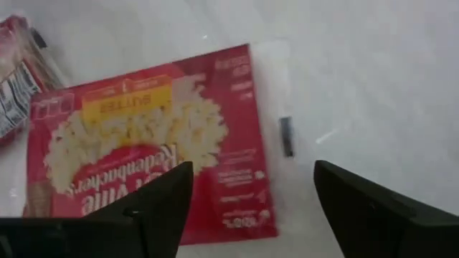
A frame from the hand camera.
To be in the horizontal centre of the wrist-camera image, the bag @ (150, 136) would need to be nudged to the right.
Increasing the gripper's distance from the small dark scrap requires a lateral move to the left.
